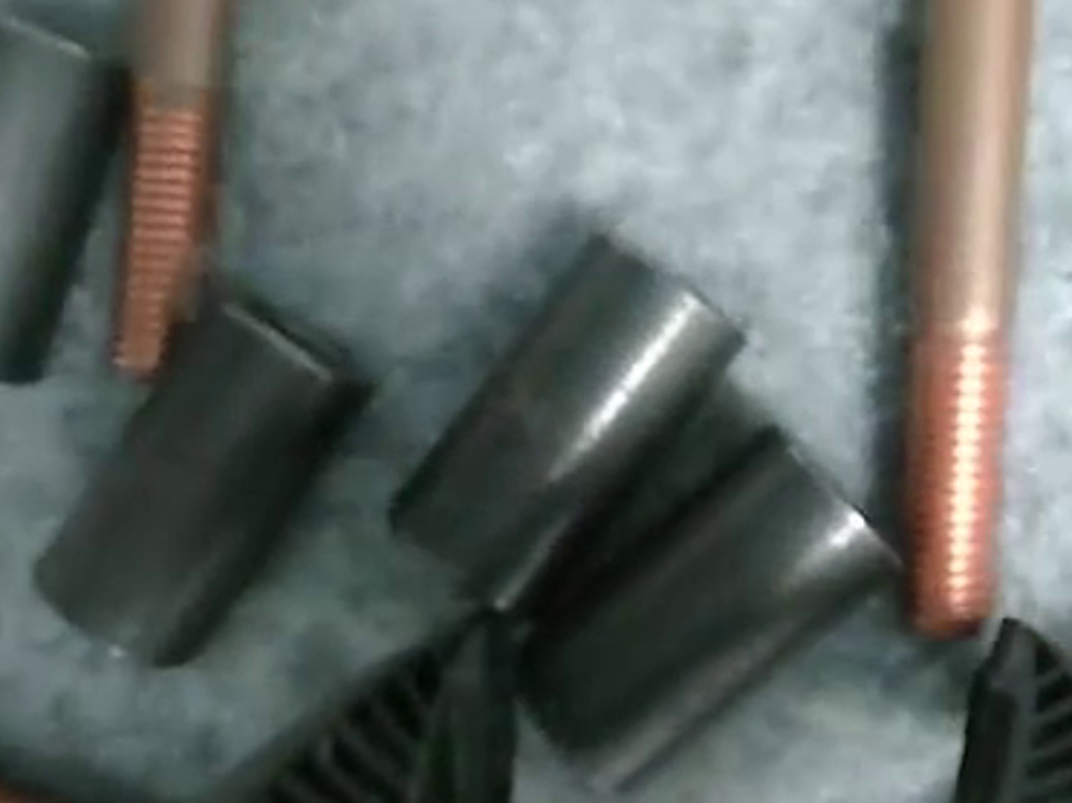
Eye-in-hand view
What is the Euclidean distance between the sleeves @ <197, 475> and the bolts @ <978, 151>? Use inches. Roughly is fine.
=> The distance is about 3 in.
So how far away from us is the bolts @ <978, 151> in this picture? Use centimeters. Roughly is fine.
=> I'd estimate 11 cm.
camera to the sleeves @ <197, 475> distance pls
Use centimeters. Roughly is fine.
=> Approximately 12 cm.
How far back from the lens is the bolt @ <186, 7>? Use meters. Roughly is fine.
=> Approximately 0.12 m.
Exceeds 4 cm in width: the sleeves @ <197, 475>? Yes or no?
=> No
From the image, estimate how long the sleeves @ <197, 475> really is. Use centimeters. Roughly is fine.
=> About 3 cm.
